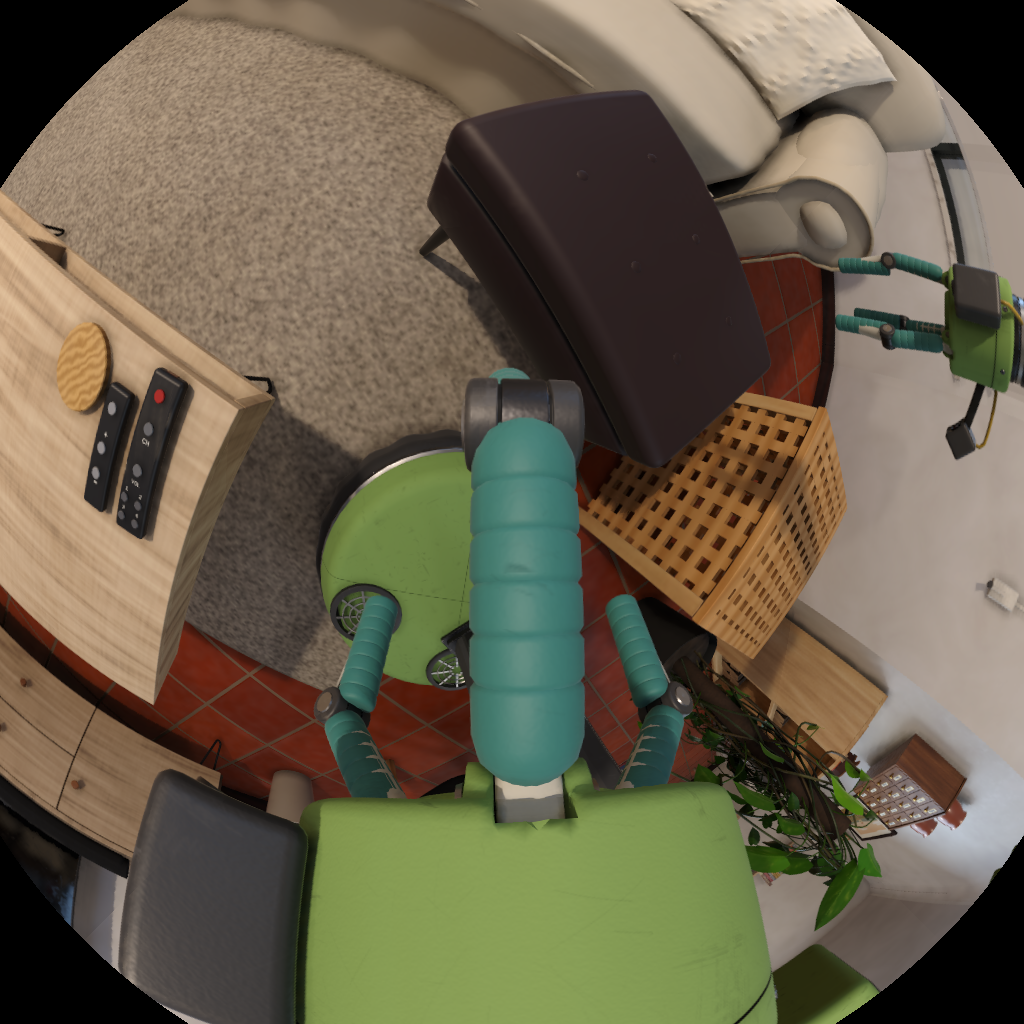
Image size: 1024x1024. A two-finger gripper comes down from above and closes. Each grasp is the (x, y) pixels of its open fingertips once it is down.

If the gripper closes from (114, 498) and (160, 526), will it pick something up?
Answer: No

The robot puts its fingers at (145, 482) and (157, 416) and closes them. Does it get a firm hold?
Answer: No

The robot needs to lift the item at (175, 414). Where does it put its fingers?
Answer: [[127, 437], [175, 462]]

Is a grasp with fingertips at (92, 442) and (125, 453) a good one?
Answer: Yes

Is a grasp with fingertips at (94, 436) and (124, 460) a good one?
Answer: Yes

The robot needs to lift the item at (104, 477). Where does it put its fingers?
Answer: [[92, 436], [124, 468]]

